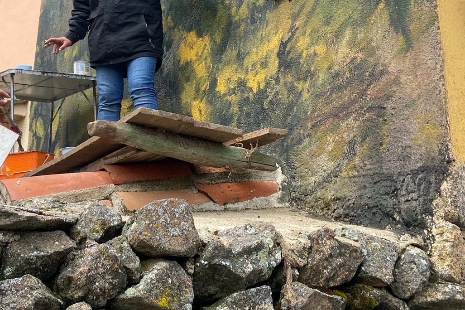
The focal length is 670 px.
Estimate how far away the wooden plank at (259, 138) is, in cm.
311.3
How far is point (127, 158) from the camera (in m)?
2.971
